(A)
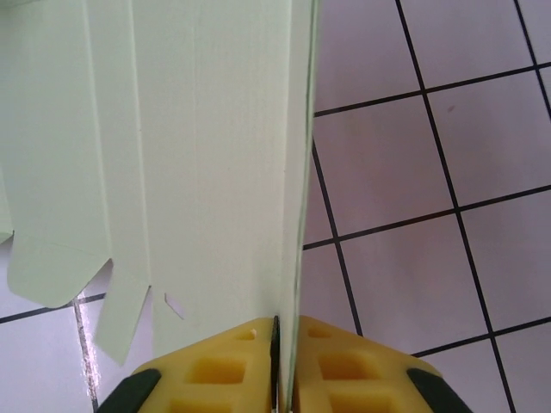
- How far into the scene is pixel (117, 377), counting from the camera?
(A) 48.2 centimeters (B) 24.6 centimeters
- (B) 24.6 centimeters
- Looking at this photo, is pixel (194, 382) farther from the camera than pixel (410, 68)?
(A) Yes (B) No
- (B) No
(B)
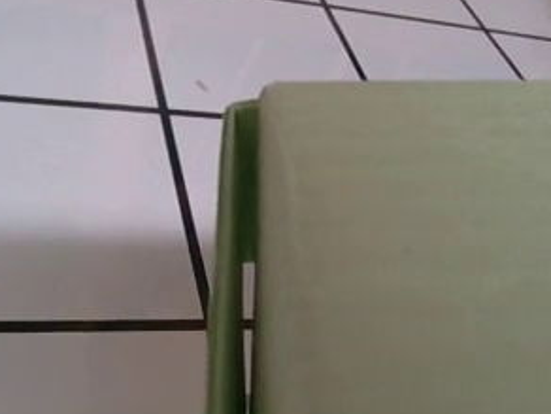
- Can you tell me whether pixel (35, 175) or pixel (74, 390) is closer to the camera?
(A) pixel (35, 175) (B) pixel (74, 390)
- (B) pixel (74, 390)
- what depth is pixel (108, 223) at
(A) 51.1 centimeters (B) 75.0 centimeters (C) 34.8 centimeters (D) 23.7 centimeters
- (D) 23.7 centimeters
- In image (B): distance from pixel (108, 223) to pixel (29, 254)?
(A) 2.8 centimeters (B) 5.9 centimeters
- (A) 2.8 centimeters
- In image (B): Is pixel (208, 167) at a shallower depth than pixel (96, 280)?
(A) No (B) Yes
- (A) No
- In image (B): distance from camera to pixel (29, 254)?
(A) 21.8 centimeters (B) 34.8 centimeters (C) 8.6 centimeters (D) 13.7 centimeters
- (A) 21.8 centimeters
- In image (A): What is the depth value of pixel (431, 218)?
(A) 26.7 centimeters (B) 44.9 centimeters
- (A) 26.7 centimeters
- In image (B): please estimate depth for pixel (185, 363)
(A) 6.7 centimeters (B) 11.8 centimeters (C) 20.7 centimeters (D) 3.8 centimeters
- (C) 20.7 centimeters
